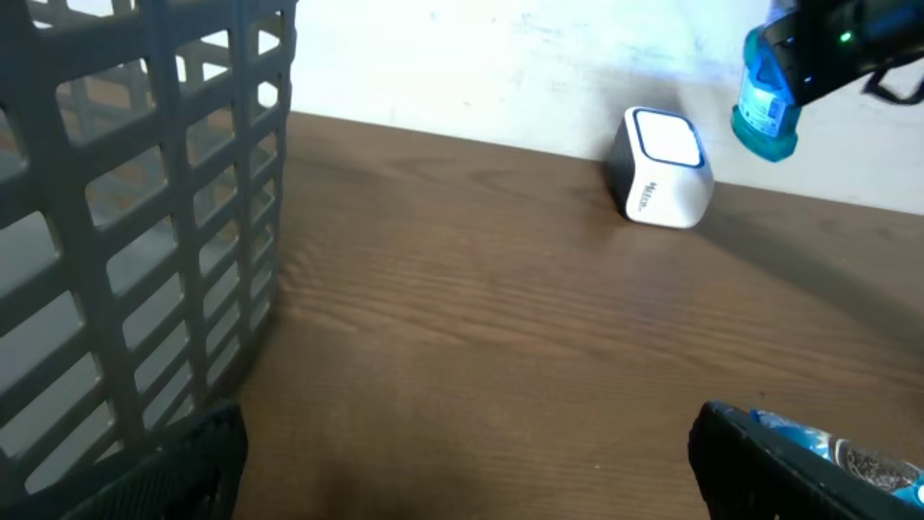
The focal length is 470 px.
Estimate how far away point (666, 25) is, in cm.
51.8
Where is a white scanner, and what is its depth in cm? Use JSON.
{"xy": [663, 168], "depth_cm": 46.7}
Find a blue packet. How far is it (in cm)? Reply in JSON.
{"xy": [764, 98], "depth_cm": 37.2}
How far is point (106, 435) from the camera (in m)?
0.142
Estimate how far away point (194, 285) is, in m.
0.167
